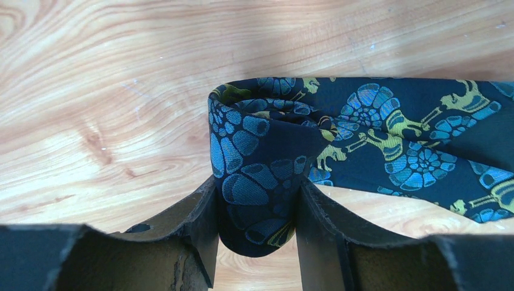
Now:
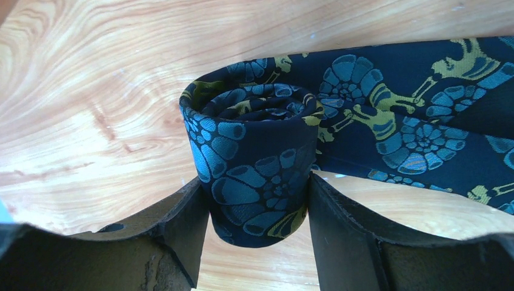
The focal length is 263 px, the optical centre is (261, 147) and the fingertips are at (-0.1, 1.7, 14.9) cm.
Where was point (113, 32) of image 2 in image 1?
[128, 36]
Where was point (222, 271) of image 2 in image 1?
out of view
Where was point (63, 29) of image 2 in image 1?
[49, 30]
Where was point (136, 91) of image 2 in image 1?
[154, 104]
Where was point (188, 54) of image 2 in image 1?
[230, 62]
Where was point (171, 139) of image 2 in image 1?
[195, 157]
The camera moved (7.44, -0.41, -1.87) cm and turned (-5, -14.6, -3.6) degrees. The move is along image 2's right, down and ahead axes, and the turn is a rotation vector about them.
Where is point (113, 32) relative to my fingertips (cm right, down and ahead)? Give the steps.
Same point in image 1: (128, 36)
Lens distortion: small
Without the rotation = (128, 36) rotated by (5, 14.6, 3.6) degrees = (208, 13)
Parallax in x = 208 - 113 = 95 px
Pixels from centre = 208 - 261 = -53 px
Depth = (focal length * move right - pixels from centre * move ahead) / parallax = (263 * 7.44 - (-53) * (-1.87)) / 95 = (1956.72 - 99.11) / 95 = 1857.61 / 95 = 19.6 cm
Right of the camera ~ -11.2 cm
Down from the camera ~ -8.7 cm
Offset = (right, down, depth) - fingertips = (-11.2, -8.7, 19.6) - (-0.1, 1.7, 14.9) = (-11.1, -10.4, 4.7) cm
Between the fingers? no
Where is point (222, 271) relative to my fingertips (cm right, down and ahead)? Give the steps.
Same point in image 1: out of view, so can't triangulate
Depth ~ 24.8 cm
Right of the camera = (x - centre x) * depth / focal length = (222 - 261) * 24.8 / 263 = -3.7 cm
Down from the camera = (y - centre y) * depth / focal length = (271 - 147) * 24.8 / 263 = 11.7 cm
Offset = (right, down, depth) - fingertips = (-3.7, 11.7, 24.8) - (-0.1, 1.7, 14.9) = (-3.6, 10.0, 9.9) cm
Between the fingers? no
